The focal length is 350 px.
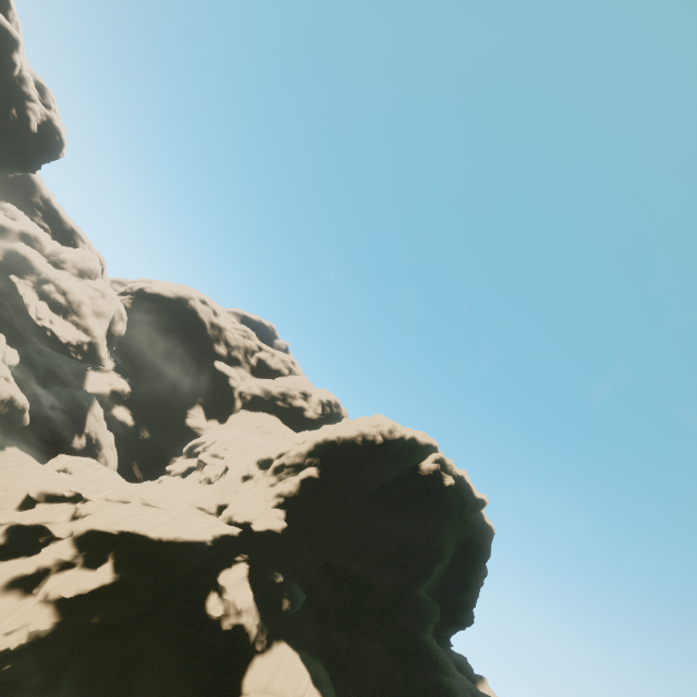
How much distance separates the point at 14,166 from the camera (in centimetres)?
5156

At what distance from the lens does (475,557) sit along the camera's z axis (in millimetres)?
46719

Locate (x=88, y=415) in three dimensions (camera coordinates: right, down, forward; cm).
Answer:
(-5040, 1300, 6762)

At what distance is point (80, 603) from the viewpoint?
73.4 ft

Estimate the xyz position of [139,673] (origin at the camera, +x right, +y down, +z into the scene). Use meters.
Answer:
(-13.73, 21.40, 22.94)

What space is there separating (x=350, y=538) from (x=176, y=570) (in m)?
17.9

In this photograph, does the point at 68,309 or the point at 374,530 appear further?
the point at 68,309

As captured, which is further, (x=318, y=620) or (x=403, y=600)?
(x=403, y=600)

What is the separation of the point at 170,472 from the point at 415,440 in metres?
40.1

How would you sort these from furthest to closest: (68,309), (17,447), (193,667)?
1. (68,309)
2. (17,447)
3. (193,667)

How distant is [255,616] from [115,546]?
11782 millimetres

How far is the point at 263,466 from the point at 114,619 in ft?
65.6

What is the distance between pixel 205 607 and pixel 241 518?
711 cm

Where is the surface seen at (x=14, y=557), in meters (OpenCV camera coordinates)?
(-25.22, 15.76, 26.33)

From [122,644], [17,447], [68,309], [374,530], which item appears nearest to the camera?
[122,644]

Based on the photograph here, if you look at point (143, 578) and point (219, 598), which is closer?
point (143, 578)

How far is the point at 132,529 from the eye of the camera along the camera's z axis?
25922mm

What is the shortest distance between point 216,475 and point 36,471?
1885cm

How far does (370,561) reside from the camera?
124 feet

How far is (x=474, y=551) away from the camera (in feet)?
154

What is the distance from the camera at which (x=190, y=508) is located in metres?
33.3

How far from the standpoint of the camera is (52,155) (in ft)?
187

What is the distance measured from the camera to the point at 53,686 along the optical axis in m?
20.3
